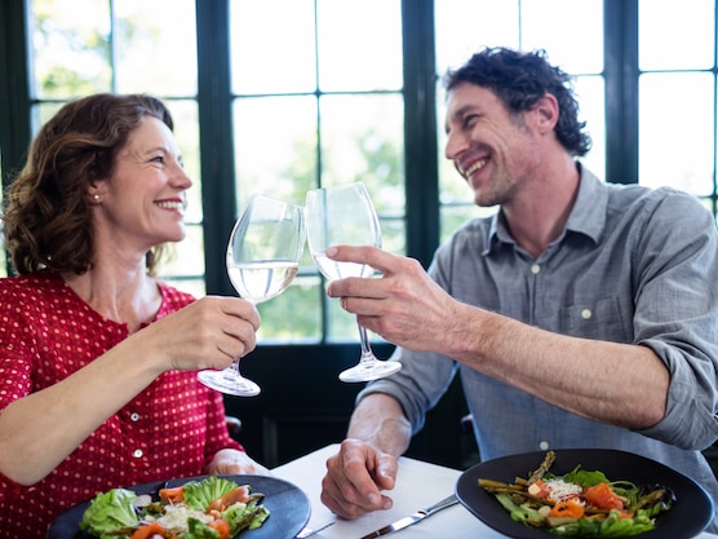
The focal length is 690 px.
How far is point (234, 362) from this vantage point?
1.07 meters

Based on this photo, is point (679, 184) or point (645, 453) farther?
point (679, 184)

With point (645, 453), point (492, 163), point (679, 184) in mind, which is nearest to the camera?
point (645, 453)

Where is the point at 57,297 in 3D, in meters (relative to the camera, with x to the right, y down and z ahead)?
(-0.66, 0.06, 1.51)

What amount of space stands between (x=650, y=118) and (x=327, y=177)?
4.04 ft

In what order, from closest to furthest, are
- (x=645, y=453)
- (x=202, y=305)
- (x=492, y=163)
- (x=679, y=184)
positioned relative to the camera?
(x=202, y=305)
(x=645, y=453)
(x=492, y=163)
(x=679, y=184)

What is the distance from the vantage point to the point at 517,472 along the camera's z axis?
1.07 metres

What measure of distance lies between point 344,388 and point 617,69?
1.56 meters

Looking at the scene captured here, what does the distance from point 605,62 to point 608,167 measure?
1.27 feet

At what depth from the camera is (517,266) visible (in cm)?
170

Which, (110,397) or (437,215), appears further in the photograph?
(437,215)

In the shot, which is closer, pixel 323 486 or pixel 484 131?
pixel 323 486

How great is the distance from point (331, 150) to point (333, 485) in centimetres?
176

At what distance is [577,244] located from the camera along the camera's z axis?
5.35 ft

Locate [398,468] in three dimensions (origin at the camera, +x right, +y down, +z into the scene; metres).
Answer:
(0.07, 0.38, 1.30)

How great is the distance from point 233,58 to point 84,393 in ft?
6.16

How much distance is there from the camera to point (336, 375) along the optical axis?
104 inches

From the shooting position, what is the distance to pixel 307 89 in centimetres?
265

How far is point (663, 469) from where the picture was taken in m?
1.03

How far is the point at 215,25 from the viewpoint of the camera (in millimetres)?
2608

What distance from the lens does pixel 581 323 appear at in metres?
1.58

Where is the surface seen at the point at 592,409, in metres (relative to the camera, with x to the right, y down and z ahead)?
(0.39, 0.23, 1.15)

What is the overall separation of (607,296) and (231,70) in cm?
173
